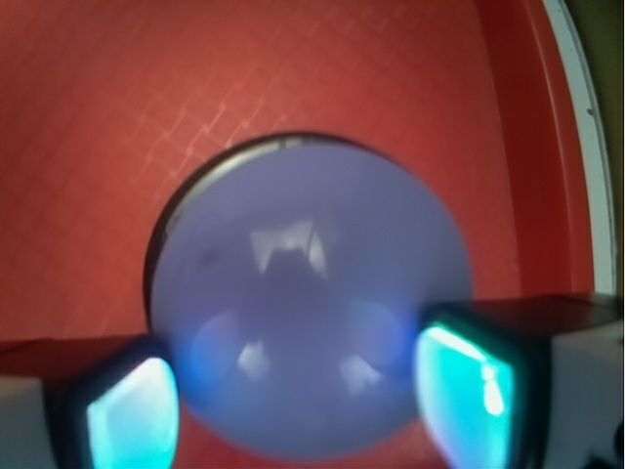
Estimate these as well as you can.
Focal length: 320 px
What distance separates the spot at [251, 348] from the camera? 6.4 centimetres, roughly.
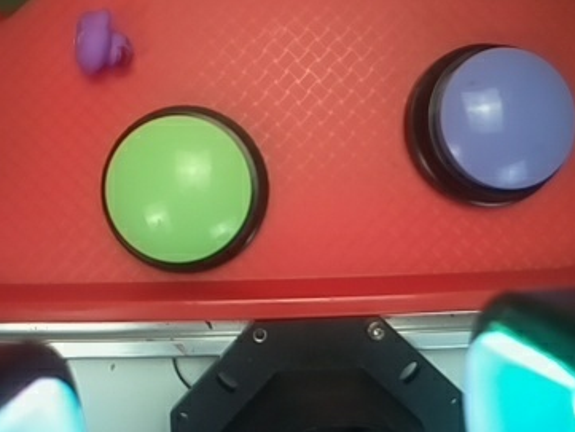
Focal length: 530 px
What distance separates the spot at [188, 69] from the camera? 28.0 centimetres, roughly.
